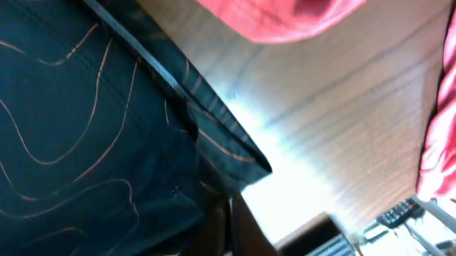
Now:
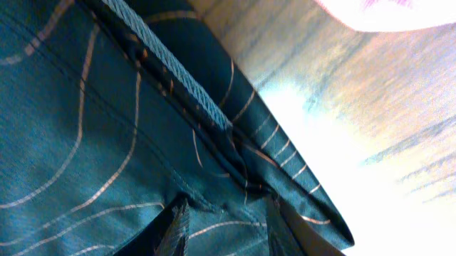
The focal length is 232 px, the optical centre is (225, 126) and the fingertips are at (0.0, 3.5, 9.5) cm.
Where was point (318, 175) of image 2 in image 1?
[245, 129]
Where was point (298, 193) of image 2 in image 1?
[234, 141]
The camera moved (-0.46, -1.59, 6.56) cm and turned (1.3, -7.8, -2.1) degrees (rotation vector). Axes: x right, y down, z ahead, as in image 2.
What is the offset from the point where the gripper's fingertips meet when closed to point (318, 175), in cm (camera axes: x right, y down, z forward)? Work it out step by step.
In image 1: (245, 129)
Lens distortion: small
With the camera's turn undone = (245, 129) rotated by (-1.3, 7.8, 2.1) degrees = (277, 136)
Shift in x = 277 − 318 = -41 px
Pixels from centre = 277 − 225 = 52 px
Depth = (focal length × move right − pixels from centre × move ahead) / shift = (232 × (-0.46) − 52 × 6.56) / (-41) = (-106.72 − 341.12) / (-41) = -447.84 / (-41) = 10.9 cm
Right of the camera = (x − centre x) × depth / focal length = (318 − 225) × 10.9 / 232 = 4.4 cm
Down from the camera = (y − centre y) × depth / focal length = (175 − 126) × 10.9 / 232 = 2.3 cm
Offset = (right, down, depth) − fingertips = (4.4, 2.3, 10.9) − (0.0, 3.5, 9.5) = (4.4, -1.2, 1.4) cm
Between the fingers? no
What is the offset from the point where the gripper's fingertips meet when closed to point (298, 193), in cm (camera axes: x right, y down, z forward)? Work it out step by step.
In image 1: (234, 141)
Lens distortion: small
With the camera's turn undone = (234, 141) rotated by (-1.3, 7.8, 2.1) degrees = (265, 147)
Shift in y = 147 − 193 = -46 px
Pixels from centre = 147 − 126 = 21 px
Depth = (focal length × move down − pixels from centre × move ahead) / shift = (232 × (-1.59) − 21 × 6.56) / (-46) = (-368.88 − 137.76) / (-46) = -506.64 / (-46) = 11.0 cm
Right of the camera = (x − centre x) × depth / focal length = (298 − 225) × 11.0 / 232 = 3.5 cm
Down from the camera = (y − centre y) × depth / focal length = (193 − 126) × 11.0 / 232 = 3.2 cm
Offset = (right, down, depth) − fingertips = (3.5, 3.2, 11.0) − (0.0, 3.5, 9.5) = (3.5, -0.3, 1.5) cm
Between the fingers? no
